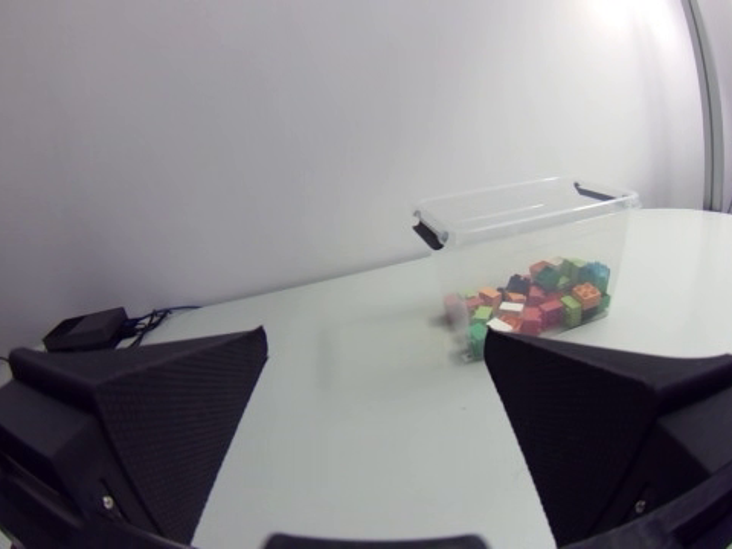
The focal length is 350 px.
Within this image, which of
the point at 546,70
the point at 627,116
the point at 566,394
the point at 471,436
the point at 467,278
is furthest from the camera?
the point at 627,116

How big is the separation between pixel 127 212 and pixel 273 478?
66.6 centimetres

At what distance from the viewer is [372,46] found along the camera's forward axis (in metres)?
0.607

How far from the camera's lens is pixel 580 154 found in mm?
762

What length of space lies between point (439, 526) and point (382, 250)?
60.7cm

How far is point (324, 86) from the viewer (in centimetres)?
62.5

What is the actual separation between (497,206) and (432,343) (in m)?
0.229

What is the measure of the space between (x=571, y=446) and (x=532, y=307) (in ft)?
1.184

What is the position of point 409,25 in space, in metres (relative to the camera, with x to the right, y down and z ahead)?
(0.091, -0.532, 0.597)

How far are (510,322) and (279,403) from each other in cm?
29.9

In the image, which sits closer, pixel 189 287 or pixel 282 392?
pixel 282 392

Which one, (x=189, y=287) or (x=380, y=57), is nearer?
(x=380, y=57)

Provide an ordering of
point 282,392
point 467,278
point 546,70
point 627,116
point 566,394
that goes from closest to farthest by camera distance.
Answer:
point 566,394, point 467,278, point 282,392, point 546,70, point 627,116

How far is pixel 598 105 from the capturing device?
2.355ft

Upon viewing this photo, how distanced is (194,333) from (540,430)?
0.671m

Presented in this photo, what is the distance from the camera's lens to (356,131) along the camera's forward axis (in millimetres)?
670

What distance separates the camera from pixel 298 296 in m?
0.700

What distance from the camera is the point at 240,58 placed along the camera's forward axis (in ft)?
1.886

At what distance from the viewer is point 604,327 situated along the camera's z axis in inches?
15.52

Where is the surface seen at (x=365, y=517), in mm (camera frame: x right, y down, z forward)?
(-2, 209, 243)

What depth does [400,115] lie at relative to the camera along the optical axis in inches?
26.38

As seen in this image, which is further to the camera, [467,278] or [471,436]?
[467,278]

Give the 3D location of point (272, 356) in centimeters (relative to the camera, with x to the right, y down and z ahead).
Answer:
(-14.4, 12.7, 51.1)
